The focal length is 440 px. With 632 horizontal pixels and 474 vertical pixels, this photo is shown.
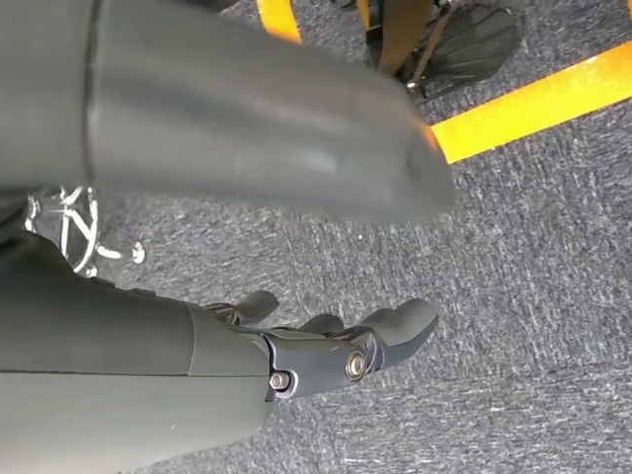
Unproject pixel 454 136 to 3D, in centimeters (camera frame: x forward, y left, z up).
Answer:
(59.4, -18.7, 13.5)

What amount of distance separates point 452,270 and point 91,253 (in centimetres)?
78.5

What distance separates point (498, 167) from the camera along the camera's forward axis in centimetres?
56.9

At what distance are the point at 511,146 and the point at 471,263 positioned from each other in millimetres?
160

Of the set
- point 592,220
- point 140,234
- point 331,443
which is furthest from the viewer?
point 140,234

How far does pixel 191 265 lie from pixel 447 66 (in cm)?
58.2

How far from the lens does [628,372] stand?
51.9 centimetres

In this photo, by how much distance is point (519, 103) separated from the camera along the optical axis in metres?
0.55

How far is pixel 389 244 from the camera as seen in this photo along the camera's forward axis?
0.66m

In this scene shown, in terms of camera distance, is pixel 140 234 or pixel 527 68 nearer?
pixel 527 68

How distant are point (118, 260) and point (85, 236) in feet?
0.35

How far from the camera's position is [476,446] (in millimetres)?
626

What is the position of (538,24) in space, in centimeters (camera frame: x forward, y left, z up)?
(52.8, -26.9, 25.8)

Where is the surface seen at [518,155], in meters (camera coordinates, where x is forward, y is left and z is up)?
(0.554, -0.256, 0.103)

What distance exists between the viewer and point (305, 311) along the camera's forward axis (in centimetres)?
74.7

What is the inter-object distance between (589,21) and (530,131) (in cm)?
13.4

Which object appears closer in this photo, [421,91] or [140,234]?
[421,91]

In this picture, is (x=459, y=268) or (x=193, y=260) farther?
(x=193, y=260)

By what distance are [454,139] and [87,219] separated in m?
0.82

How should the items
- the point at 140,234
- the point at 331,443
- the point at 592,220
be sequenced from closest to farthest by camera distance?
the point at 592,220 < the point at 331,443 < the point at 140,234

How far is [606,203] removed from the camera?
0.51 metres

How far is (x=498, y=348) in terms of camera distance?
594mm

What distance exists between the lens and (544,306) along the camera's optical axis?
559 mm
